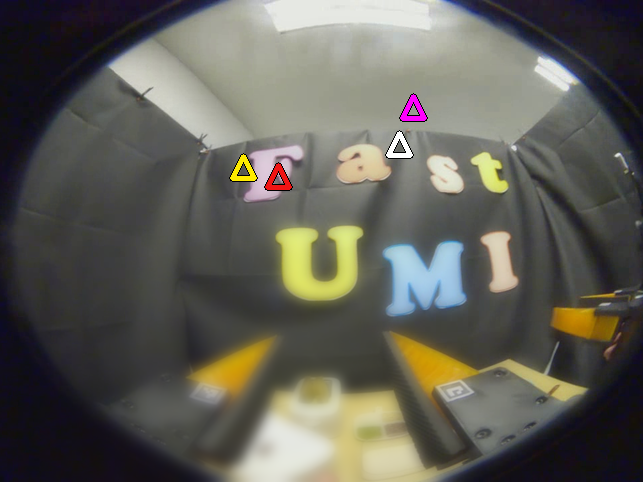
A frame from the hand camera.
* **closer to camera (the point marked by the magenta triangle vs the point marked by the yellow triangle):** the point marked by the yellow triangle
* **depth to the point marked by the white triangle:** 0.922 m
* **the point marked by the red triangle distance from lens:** 0.973 m
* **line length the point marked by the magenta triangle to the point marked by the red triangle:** 2.058 m
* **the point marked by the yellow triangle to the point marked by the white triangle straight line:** 0.825 m
